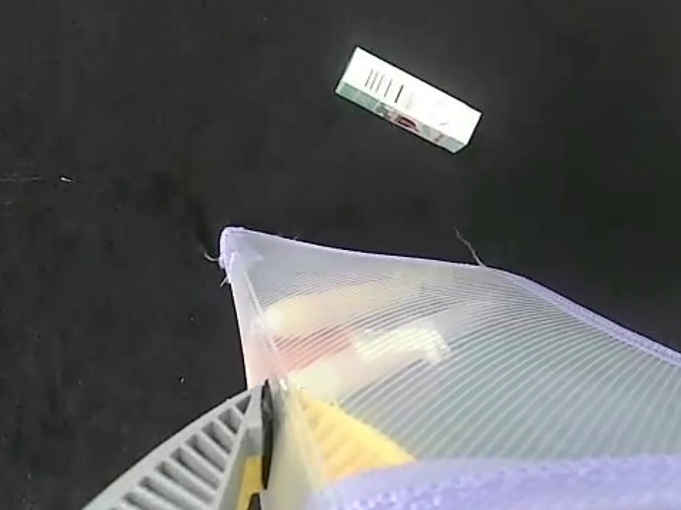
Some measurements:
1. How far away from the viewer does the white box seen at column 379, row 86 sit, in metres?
0.288 metres.
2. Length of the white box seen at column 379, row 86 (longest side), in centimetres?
6.4 centimetres.
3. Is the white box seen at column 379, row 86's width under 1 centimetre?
No.
